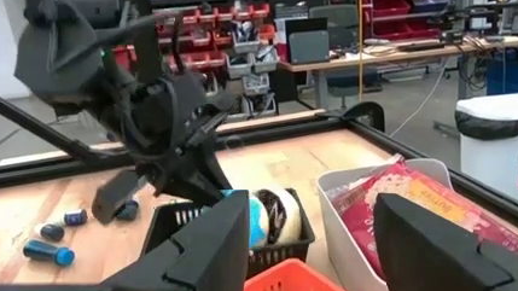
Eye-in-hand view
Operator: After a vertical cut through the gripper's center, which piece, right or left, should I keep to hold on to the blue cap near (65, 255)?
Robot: left
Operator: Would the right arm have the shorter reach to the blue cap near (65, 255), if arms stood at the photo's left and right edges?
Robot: no
